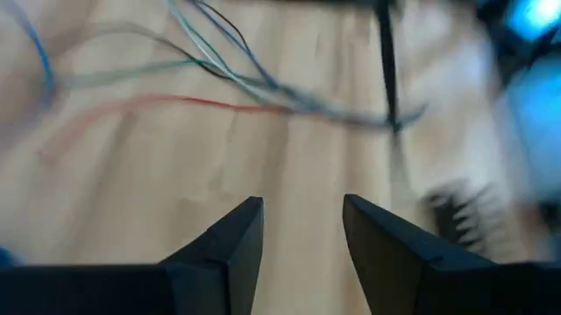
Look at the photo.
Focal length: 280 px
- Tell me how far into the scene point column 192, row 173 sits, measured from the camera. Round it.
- 0.24 m
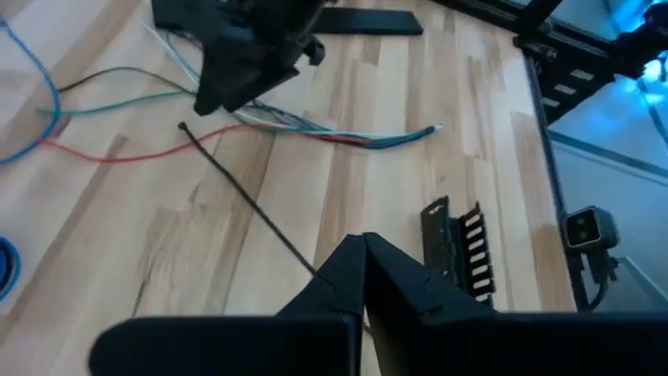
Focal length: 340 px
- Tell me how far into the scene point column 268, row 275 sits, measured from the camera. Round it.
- 0.32 m
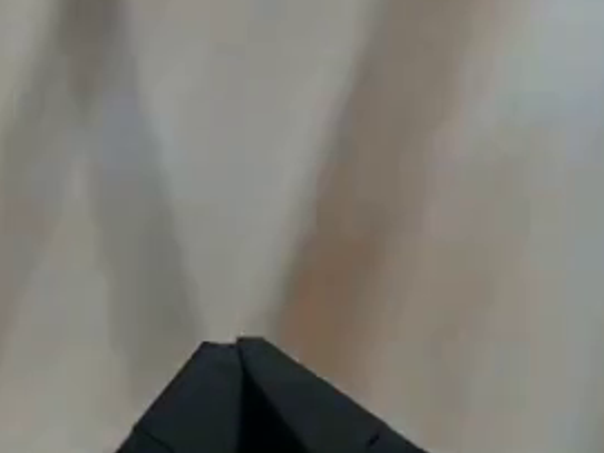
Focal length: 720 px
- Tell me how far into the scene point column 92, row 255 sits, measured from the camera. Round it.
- 0.20 m
